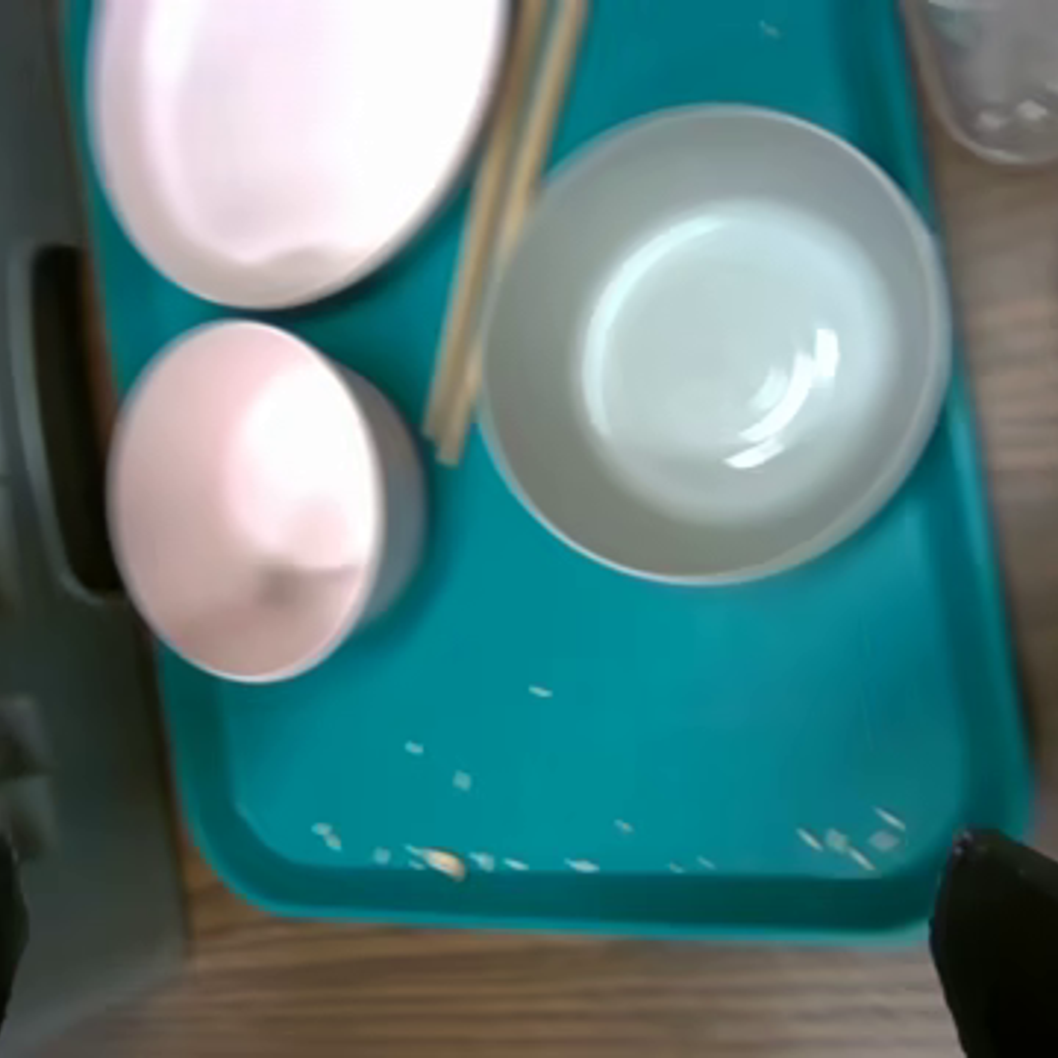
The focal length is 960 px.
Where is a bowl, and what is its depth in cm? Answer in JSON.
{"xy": [721, 327], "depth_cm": 27.9}
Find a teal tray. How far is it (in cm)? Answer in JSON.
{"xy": [674, 724], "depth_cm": 29.7}
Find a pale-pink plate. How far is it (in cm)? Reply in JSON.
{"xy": [289, 113], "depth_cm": 35.6}
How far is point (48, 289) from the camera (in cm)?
41.1
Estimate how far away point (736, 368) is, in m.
0.278
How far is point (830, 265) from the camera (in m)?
0.263
